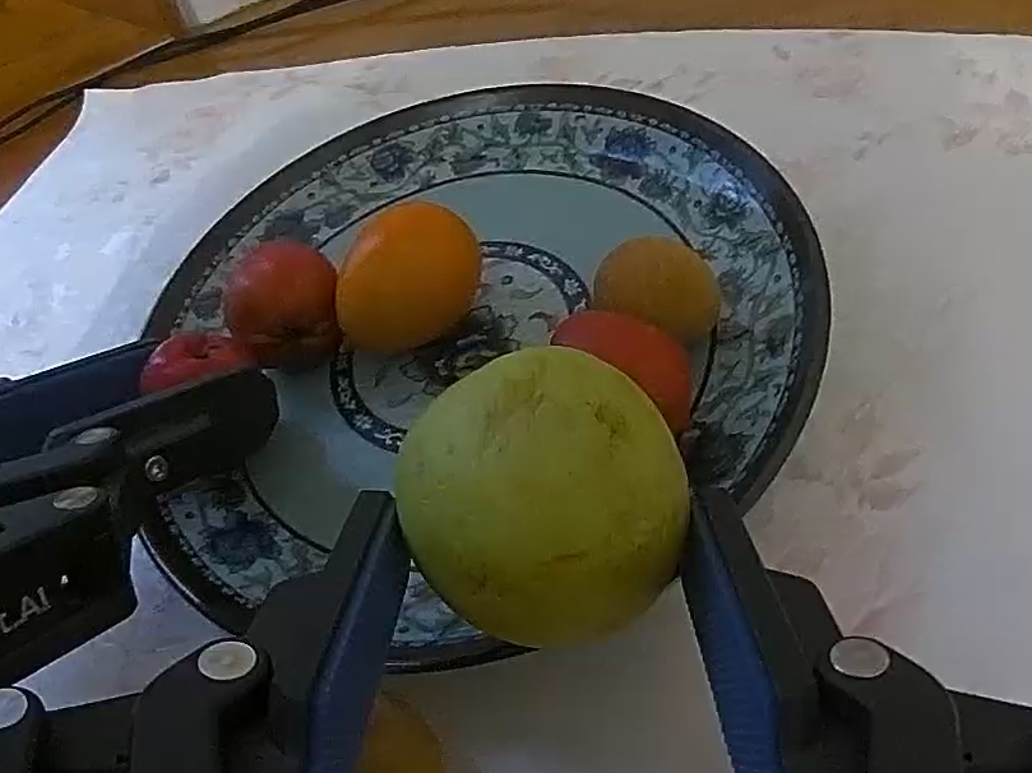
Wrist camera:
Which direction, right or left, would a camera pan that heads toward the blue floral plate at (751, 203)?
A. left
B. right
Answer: B
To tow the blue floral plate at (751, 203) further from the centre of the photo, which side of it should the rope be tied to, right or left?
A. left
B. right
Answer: B
